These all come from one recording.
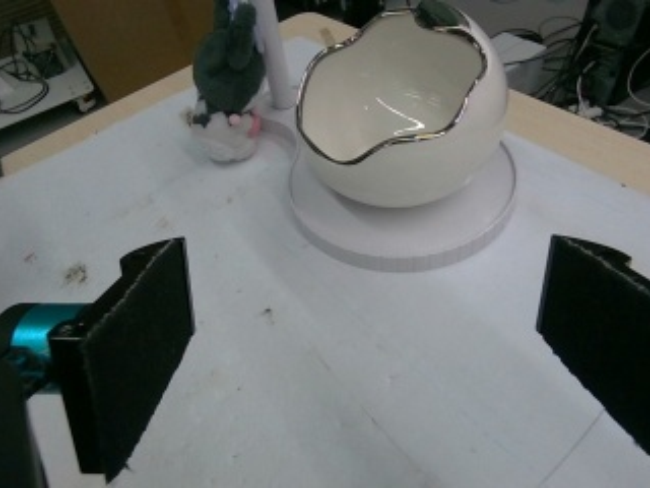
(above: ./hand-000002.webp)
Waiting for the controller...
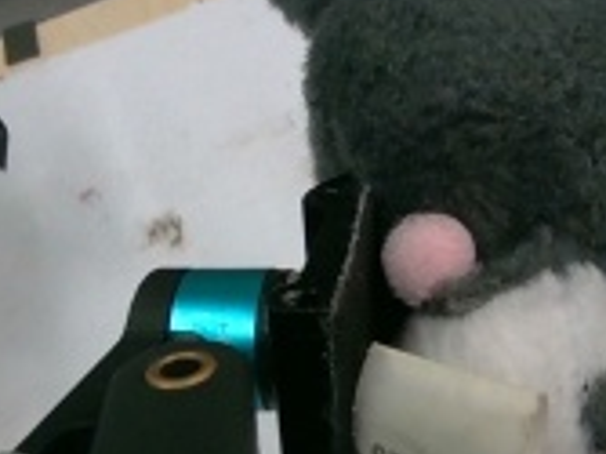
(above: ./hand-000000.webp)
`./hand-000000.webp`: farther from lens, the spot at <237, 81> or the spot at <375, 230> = The spot at <237, 81>
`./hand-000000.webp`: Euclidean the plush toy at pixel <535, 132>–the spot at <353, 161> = 21 millimeters
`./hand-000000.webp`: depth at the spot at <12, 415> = 326 millimeters
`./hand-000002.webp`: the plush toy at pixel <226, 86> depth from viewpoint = 332 millimeters
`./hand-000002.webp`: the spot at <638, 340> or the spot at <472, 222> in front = The spot at <638, 340>
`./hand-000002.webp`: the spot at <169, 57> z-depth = 1756 millimeters
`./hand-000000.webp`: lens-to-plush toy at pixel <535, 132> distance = 75 millimeters
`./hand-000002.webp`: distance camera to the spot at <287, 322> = 274 millimeters
